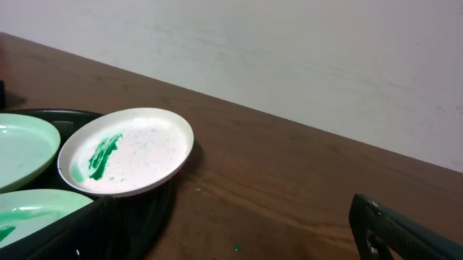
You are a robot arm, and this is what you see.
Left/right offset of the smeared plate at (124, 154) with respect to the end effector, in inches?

6.1 inches to the left, roughly.

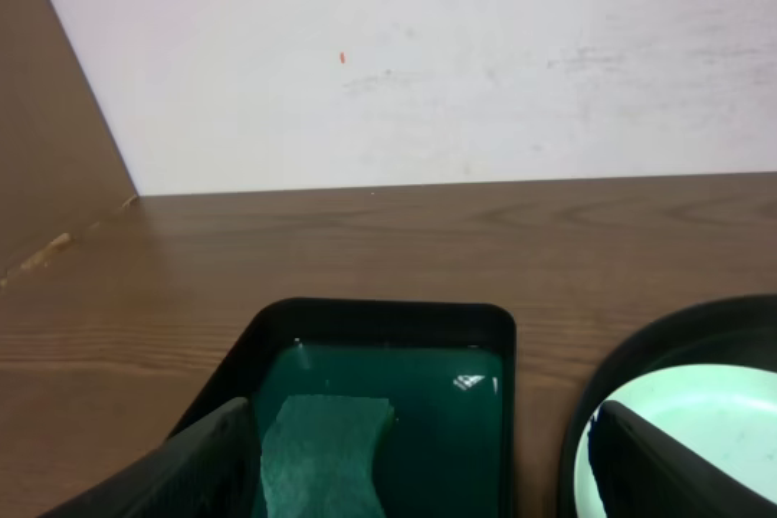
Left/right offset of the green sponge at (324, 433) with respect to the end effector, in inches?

2.2 inches to the left, roughly.

